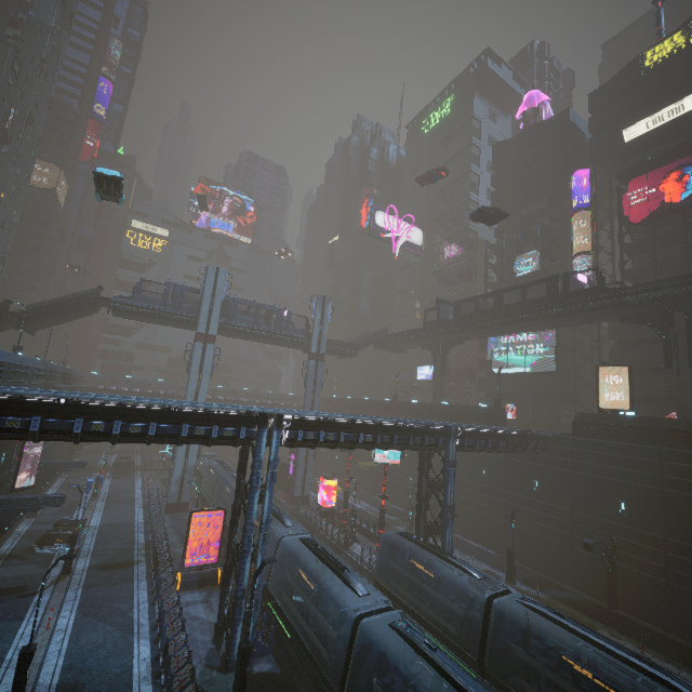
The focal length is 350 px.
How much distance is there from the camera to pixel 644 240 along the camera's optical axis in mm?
37625

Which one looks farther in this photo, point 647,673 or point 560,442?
point 560,442

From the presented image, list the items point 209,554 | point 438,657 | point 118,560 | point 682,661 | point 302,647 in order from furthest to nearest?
point 209,554 → point 118,560 → point 682,661 → point 302,647 → point 438,657

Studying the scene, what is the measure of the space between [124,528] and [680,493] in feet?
144

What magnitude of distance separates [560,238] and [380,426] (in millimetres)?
43225

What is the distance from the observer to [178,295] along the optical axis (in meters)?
39.1

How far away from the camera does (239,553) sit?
58.6 ft

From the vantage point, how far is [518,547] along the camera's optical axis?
32.3m

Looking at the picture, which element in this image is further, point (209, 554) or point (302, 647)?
point (209, 554)

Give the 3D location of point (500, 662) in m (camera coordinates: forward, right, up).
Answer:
(15.44, 6.87, -14.11)

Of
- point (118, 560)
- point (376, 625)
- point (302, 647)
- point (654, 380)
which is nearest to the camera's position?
point (376, 625)

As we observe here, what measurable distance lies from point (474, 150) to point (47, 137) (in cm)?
8981

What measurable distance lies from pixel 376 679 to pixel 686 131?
54.1 m

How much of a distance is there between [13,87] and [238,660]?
247 feet

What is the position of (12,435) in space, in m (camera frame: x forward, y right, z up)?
(13.27, -12.79, -3.42)

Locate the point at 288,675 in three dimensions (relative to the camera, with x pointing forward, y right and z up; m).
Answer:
(17.47, -2.92, -16.62)

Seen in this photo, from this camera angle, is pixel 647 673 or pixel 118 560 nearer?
pixel 647 673

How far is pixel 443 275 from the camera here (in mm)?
69000

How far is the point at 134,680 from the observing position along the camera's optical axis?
49.9ft

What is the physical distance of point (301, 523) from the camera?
124ft

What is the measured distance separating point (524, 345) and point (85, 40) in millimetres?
114186

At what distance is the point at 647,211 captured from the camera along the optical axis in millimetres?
35625

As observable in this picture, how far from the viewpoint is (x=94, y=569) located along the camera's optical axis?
2389cm
